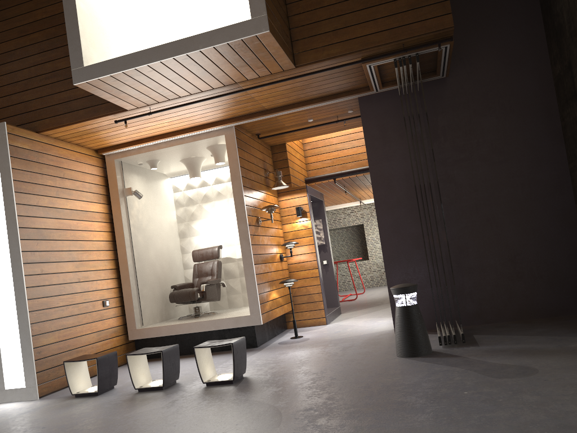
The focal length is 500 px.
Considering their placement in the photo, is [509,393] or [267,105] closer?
[509,393]

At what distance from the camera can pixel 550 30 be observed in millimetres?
5652

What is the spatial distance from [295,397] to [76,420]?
1908 mm

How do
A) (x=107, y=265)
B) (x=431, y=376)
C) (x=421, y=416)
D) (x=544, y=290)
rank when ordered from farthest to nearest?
(x=107, y=265), (x=544, y=290), (x=431, y=376), (x=421, y=416)

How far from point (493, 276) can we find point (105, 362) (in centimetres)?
454

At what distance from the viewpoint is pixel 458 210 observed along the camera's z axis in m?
6.10

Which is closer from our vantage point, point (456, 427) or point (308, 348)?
point (456, 427)

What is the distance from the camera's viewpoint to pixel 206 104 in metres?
5.88

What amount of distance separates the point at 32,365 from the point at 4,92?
132 inches

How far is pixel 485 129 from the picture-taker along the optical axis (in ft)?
19.8

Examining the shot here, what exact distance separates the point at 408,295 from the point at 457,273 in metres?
1.55

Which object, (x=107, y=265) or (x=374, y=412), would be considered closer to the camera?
(x=374, y=412)

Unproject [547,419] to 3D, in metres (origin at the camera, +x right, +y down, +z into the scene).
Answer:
(1.42, 0.97, 2.73)

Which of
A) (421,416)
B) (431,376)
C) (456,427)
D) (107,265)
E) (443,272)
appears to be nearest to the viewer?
(456,427)

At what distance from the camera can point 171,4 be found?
645 centimetres

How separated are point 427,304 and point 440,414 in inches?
128

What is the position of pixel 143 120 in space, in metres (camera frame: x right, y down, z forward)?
(-1.78, -1.49, 6.13)

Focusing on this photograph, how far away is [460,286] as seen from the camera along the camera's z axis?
6088 millimetres

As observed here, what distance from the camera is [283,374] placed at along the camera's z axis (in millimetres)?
4850

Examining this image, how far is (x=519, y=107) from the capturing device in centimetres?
594

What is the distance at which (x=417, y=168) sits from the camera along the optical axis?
509 centimetres

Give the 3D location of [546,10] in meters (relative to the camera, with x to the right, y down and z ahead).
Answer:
(2.94, -2.63, 5.70)

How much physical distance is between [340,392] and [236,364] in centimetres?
127
